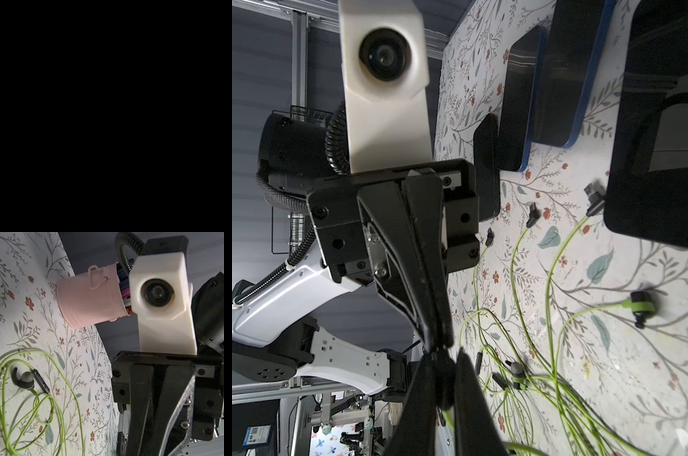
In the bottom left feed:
Order the wired earphones at pixel (x=24, y=381) and the pink cup at pixel (x=89, y=299) by distance to the camera: which is closest?
Answer: wired earphones
how wide would u say the pink cup at pixel (x=89, y=299) is
Answer in centimeters. Digits only.
Answer: 11
